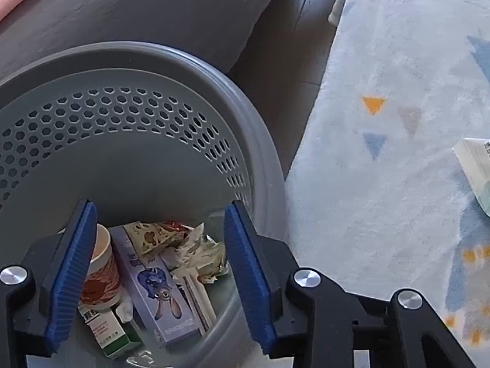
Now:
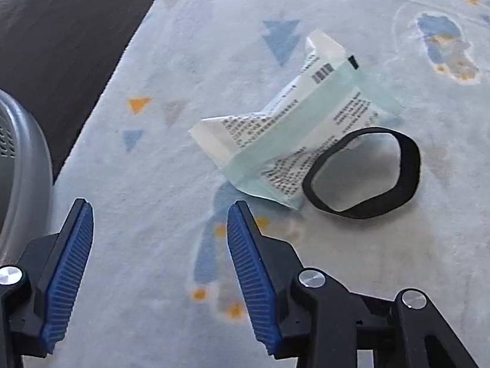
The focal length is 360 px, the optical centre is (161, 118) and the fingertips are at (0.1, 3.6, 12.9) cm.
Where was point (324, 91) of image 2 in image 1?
out of view
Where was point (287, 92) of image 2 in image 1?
out of view
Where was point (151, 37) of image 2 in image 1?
[365, 28]
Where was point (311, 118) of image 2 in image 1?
out of view
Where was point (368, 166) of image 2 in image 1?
out of view
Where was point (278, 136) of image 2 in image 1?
out of view
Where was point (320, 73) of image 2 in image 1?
out of view
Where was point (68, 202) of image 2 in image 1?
[312, 213]
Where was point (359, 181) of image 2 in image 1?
out of view
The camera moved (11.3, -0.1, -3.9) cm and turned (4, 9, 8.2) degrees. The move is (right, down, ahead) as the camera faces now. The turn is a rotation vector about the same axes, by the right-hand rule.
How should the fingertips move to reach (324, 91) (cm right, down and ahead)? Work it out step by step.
Same point in image 1: out of view, so can't triangulate
Depth by eye ≈ 17.8 cm
Right of the camera ≈ 8.7 cm
Down from the camera ≈ -1.4 cm
From the fingertips = (right, down, depth) − fingertips = (8.7, -1.4, 17.8) − (0.1, 3.6, 12.9) = (8.6, -5.0, 4.9) cm
Would the fingertips close on that exact spot? no
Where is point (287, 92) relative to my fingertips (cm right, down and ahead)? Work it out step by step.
Same point in image 1: out of view, so can't triangulate
Depth by eye ≈ 18.2 cm
Right of the camera ≈ 6.7 cm
Down from the camera ≈ -1.4 cm
From the fingertips = (right, down, depth) − fingertips = (6.7, -1.4, 18.2) − (0.1, 3.6, 12.9) = (6.6, -5.0, 5.3) cm
Would the fingertips close on that exact spot? no
